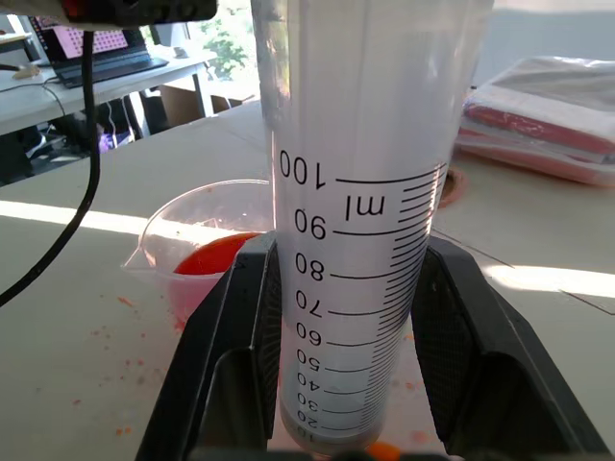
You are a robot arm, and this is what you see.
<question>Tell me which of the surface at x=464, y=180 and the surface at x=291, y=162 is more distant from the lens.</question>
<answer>The surface at x=464, y=180</answer>
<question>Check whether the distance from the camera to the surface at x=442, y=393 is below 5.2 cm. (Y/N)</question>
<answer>N</answer>
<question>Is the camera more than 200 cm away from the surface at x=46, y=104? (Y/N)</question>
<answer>N</answer>
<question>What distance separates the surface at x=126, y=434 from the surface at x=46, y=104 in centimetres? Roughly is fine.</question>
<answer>~110 cm</answer>
